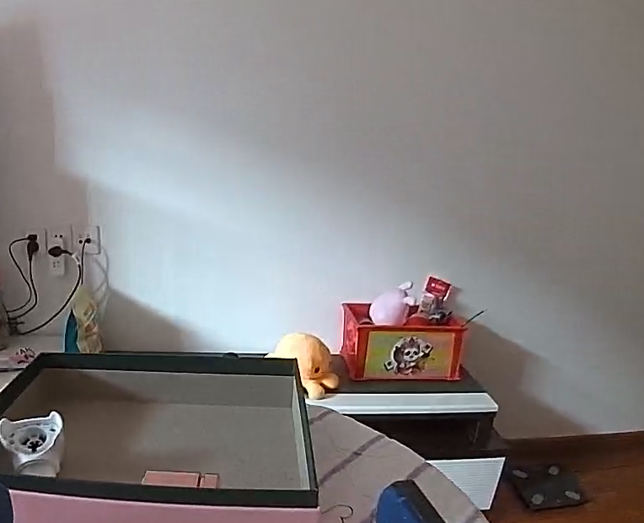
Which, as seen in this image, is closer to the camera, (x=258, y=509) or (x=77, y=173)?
(x=258, y=509)

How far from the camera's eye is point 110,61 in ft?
4.479

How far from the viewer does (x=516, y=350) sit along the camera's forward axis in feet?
5.582

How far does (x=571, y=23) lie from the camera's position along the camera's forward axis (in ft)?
5.158

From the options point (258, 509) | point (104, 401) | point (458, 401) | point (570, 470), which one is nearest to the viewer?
point (258, 509)

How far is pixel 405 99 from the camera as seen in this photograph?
1521 millimetres

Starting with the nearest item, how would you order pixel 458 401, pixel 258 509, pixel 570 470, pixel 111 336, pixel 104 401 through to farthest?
pixel 258 509 → pixel 104 401 → pixel 458 401 → pixel 111 336 → pixel 570 470

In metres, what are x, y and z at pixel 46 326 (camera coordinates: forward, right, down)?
(1.418, -0.833, 0.185)

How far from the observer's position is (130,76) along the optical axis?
138.2 centimetres

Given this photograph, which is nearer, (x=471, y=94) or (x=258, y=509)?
(x=258, y=509)

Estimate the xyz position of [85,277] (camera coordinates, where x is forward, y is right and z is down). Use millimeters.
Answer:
(1433, -696, 37)

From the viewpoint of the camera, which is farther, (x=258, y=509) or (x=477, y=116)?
(x=477, y=116)

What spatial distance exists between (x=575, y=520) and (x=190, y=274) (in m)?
1.465

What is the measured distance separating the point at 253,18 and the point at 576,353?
5.063 feet

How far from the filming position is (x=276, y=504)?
30.3 centimetres

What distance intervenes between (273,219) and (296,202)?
0.083m

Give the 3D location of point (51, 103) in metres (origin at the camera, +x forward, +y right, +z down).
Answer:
(1.352, -0.764, -0.502)

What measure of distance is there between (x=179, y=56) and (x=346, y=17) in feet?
1.671

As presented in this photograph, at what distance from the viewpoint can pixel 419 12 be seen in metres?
1.491

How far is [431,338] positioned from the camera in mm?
1412

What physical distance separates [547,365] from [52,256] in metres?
1.694

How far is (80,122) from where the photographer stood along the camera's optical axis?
1375 millimetres

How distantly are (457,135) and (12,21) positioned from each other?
1.405 meters
